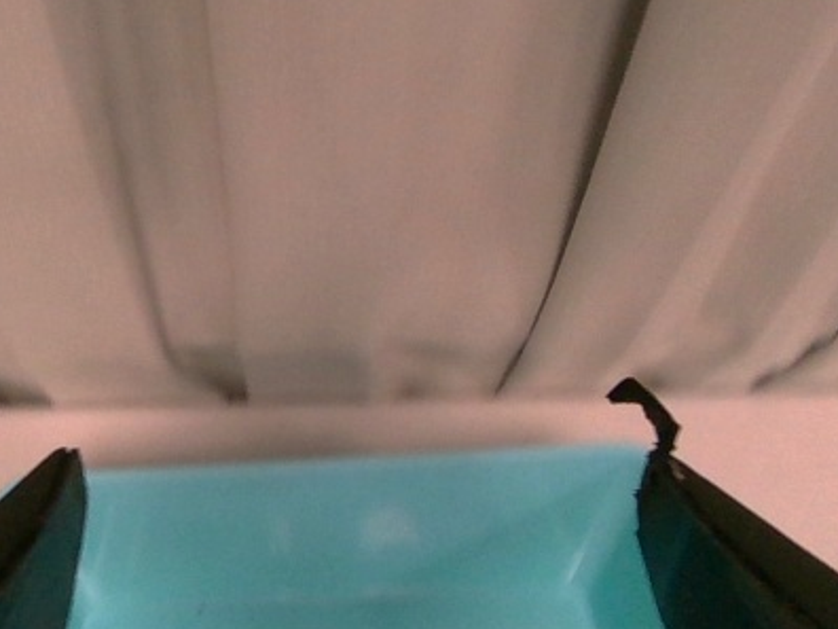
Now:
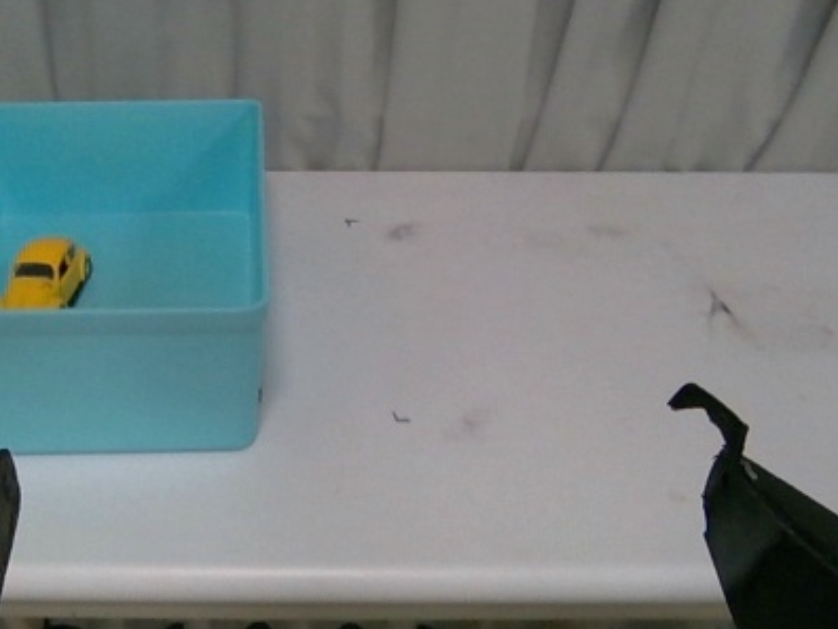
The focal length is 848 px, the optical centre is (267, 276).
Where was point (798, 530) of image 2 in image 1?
on the gripper
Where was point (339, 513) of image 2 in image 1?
out of view
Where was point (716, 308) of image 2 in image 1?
out of view
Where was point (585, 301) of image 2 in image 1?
out of view
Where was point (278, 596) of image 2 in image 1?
out of view
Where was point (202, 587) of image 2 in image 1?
out of view
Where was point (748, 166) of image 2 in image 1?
out of view
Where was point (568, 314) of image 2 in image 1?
out of view
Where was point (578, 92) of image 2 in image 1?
out of view
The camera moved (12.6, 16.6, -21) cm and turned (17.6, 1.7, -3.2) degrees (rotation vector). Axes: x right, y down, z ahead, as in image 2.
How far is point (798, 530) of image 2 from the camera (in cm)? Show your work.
Match in image 1: it moves with the camera, so can't triangulate
Depth by eye ≈ 8.3 cm
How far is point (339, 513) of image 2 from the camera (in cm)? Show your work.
Match in image 1: out of view, so can't triangulate
Depth by eye ≈ 44.3 cm
